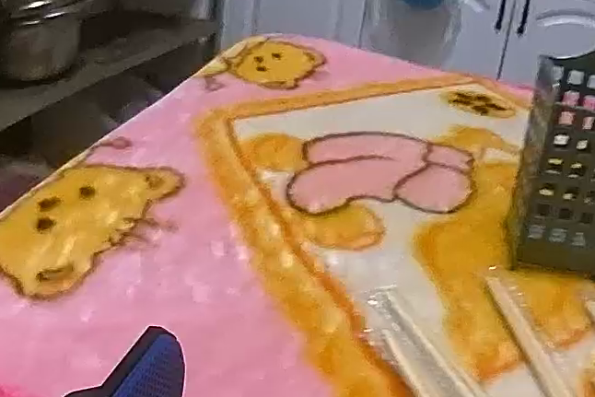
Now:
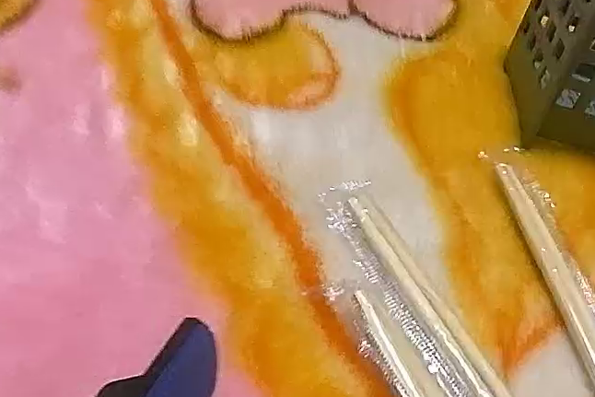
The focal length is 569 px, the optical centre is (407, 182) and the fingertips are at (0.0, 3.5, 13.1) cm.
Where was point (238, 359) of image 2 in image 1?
[309, 362]
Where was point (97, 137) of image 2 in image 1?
[229, 258]
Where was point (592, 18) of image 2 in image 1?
[536, 173]
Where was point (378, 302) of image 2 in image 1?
[398, 340]
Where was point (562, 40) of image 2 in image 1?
[525, 194]
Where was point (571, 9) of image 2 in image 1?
[528, 172]
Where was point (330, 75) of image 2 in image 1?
[377, 232]
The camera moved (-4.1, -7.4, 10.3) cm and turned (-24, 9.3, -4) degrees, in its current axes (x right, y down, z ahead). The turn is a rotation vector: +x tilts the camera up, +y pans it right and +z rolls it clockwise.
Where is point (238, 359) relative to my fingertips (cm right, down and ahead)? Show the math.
Match in image 1: (309, 362)
Lens distortion: large, but it has little effect on this depth
With the camera's turn undone = (309, 362) rotated by (24, -9.3, 4) degrees = (211, 109)
Parallax in y = 109 - 359 = -250 px
Pixels from centre = 109 - 182 = -73 px
Depth = (focal length * move down - pixels from centre * move ahead) / parallax = (569 * (-7.4) - (-73) * 10.3) / (-250) = (-4210.6 - (-751.9)) / (-250) = -3458.7 / (-250) = 13.8 cm
Right of the camera: about -4.4 cm
Down from the camera: about 4.6 cm
Offset = (right, down, depth) - fingertips = (-4.4, 4.6, 13.8) - (0.0, 3.5, 13.1) = (-4.4, 1.1, 0.7) cm
Between the fingers? maybe
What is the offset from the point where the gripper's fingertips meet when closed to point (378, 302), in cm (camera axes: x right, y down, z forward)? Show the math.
Match in image 1: (398, 340)
Lens distortion: small
With the camera's turn undone = (398, 340) rotated by (24, -9.3, 4) degrees = (302, 93)
Parallax in y = 93 - 302 = -209 px
Pixels from centre = 93 - 182 = -89 px
Depth = (focal length * move down - pixels from centre * move ahead) / parallax = (569 * (-7.4) - (-89) * 10.3) / (-209) = (-4210.6 - (-916.7)) / (-209) = -3293.9 / (-209) = 15.8 cm
Right of the camera = (x - centre x) * depth / focal length = (378 - 407) * 15.8 / 569 = -0.8 cm
Down from the camera = (y - centre y) * depth / focal length = (302 - 182) * 15.8 / 569 = 3.3 cm
Offset = (right, down, depth) - fingertips = (-0.8, 3.3, 15.8) - (0.0, 3.5, 13.1) = (-0.8, -0.2, 2.7) cm
Between the fingers? no
